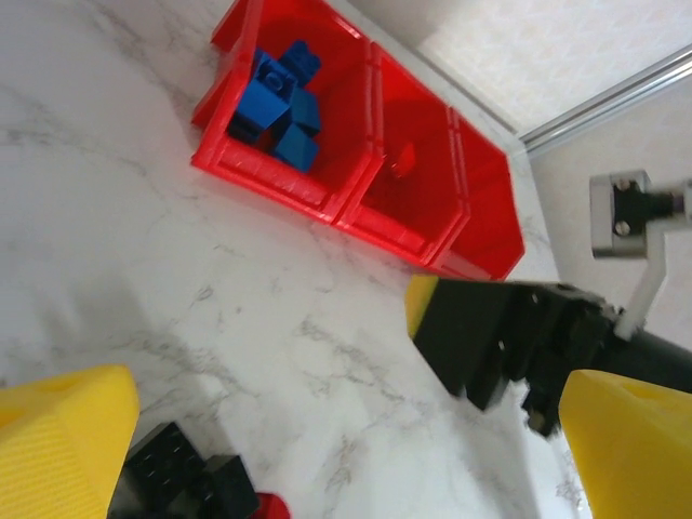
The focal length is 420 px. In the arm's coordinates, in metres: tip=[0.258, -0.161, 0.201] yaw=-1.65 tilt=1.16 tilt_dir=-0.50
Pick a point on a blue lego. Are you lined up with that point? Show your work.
Blue lego: pixel (298, 60)
Where the gripper would land, going straight down: (102, 433)
Offset right in the picture ≈ 0.067 m
Offset up in the picture ≈ 0.305 m
Picture right, in the arm's axes = (cos(yaw), sin(yaw)) = (cos(-1.65), sin(-1.65)) = (-0.079, -0.997)
Picture up, in the arm's axes = (-sin(yaw), cos(yaw)) = (0.997, -0.079)
Move = offset right * picture right + offset up * picture up = 0.067 * (-0.079, -0.997) + 0.305 * (0.997, -0.079) = (0.299, -0.091) m
New position = tip + move = (0.258, -0.161) + (0.299, -0.091) = (0.557, -0.252) m
Distance to move = sqrt(0.299^2 + (-0.091)^2) = 0.313 m
Lined up (within 0.02 m)? 0.313 >= 0.02, so no
